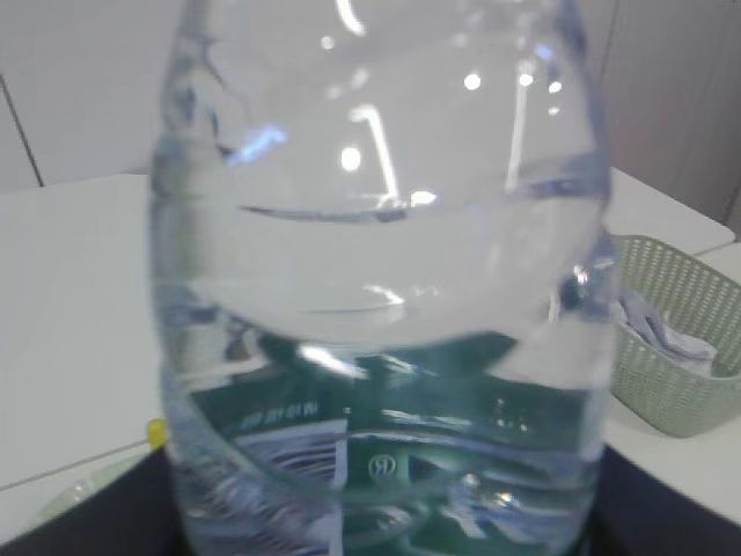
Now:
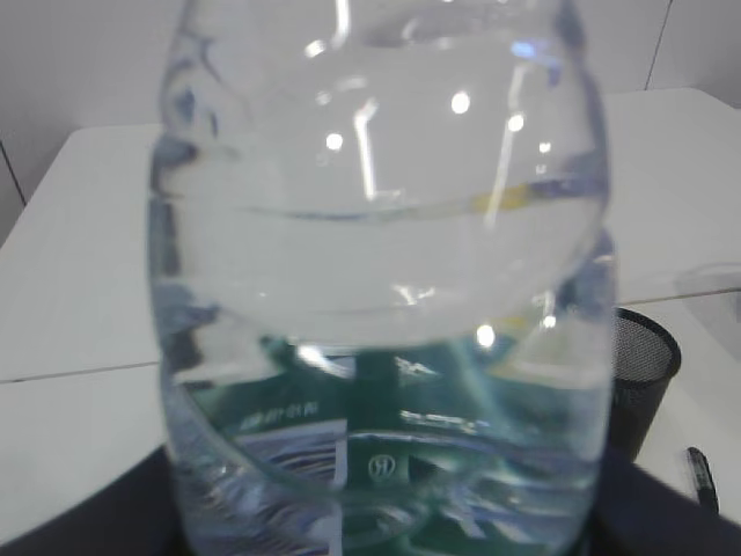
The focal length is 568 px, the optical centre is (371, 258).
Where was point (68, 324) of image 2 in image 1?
out of view
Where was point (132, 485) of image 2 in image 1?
on the gripper
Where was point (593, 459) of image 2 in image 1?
on the gripper
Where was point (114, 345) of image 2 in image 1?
out of view
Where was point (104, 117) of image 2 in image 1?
out of view
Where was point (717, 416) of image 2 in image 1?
hidden
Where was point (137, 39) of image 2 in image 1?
out of view
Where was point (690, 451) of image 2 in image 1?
hidden
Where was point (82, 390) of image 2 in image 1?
out of view
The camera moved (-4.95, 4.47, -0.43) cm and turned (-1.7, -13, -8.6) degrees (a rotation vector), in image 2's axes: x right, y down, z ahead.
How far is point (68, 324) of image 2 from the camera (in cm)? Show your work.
In image 1: out of view, so can't triangulate
Estimated depth ≈ 60.0 cm
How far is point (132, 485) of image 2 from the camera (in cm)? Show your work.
In image 1: it moves with the camera, so can't triangulate
Estimated depth ≈ 7.7 cm
